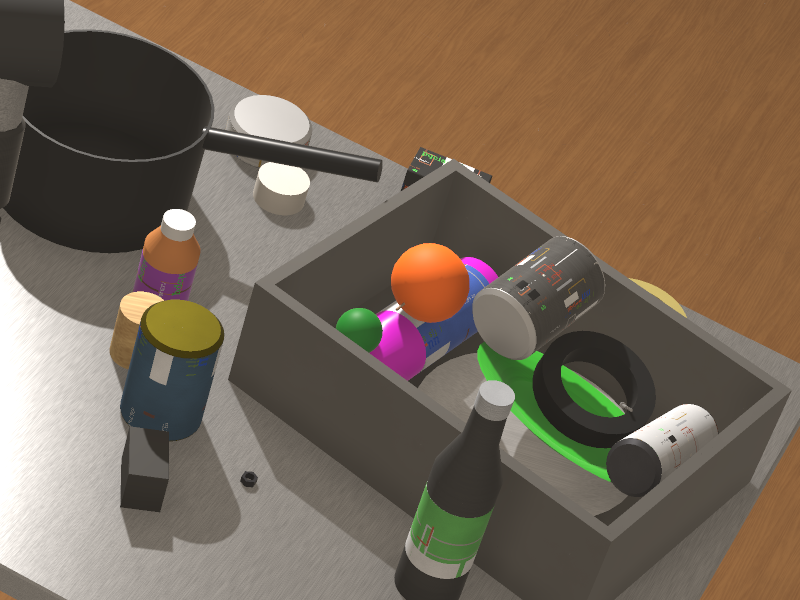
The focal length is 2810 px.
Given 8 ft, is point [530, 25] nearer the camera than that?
No.

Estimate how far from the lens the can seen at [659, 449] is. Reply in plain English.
8.0 ft or so.

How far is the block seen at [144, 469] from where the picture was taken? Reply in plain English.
Estimated at 7.8 ft.

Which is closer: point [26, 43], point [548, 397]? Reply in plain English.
The closer one is point [26, 43].

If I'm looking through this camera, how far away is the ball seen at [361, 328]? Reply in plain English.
It's roughly 8.3 ft from the lens.

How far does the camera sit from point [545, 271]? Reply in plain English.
I'd estimate 8.3 ft.

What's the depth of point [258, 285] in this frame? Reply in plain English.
Depth: 8.2 ft.

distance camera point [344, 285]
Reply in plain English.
It's roughly 8.6 ft from the lens.

